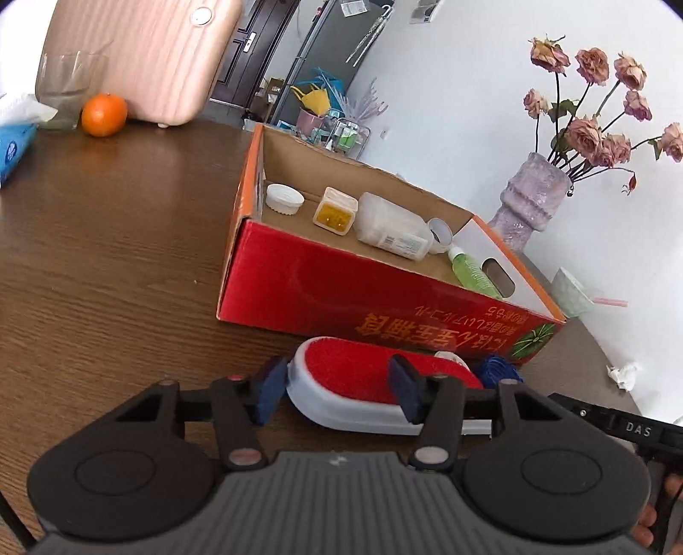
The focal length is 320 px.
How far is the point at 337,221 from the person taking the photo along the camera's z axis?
1.060ft

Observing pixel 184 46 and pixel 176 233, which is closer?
pixel 176 233

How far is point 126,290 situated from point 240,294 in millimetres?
74

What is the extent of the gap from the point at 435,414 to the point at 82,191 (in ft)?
0.984

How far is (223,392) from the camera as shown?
3.46 inches

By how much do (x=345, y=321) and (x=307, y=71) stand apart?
2878mm

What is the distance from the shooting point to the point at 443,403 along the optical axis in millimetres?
84

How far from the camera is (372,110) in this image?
2004 mm

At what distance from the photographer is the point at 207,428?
127 millimetres

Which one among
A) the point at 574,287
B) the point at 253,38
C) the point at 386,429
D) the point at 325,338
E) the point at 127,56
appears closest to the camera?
the point at 386,429

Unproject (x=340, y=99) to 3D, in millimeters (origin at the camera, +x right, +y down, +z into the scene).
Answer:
(8, -1387, 2097)

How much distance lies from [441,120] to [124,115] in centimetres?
139.3

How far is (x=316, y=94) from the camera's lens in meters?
2.234

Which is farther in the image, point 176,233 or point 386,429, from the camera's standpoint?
point 176,233

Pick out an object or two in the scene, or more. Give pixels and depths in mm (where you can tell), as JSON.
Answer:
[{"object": "crumpled tissue", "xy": [625, 373]}, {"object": "blue tissue pack", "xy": [14, 145]}, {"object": "red cardboard box", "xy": [341, 291], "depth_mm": 178}, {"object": "glass", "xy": [63, 85]}]

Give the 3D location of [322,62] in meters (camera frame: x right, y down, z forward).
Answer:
(-0.155, -1.993, 2.346)

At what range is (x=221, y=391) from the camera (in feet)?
0.290

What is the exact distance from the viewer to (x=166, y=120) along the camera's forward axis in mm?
356
